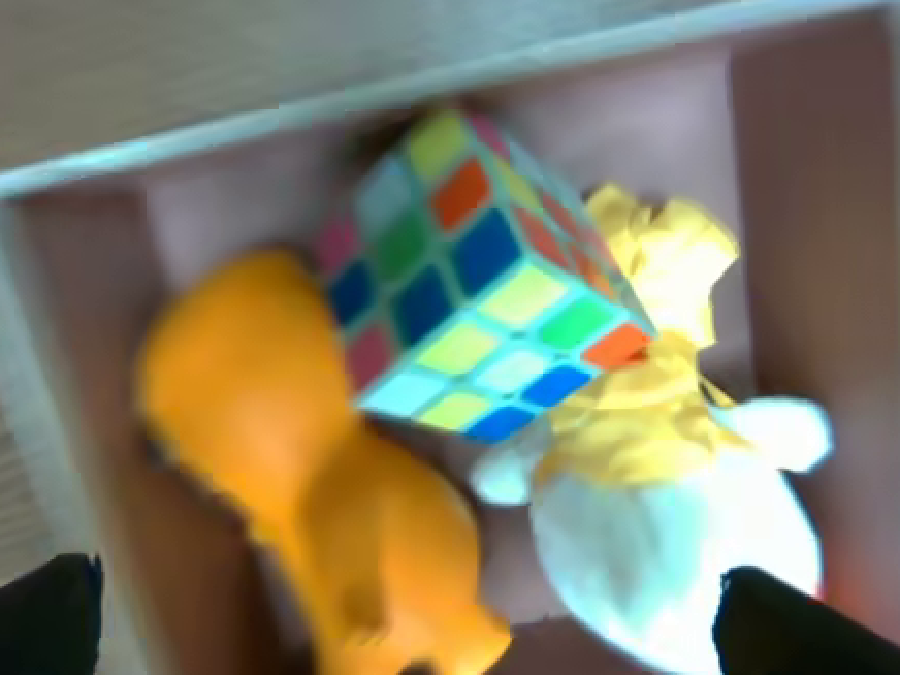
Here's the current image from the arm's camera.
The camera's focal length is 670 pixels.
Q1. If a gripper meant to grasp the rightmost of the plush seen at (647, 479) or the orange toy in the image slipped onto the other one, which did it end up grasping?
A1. The orange toy

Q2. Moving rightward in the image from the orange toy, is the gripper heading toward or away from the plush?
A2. Toward

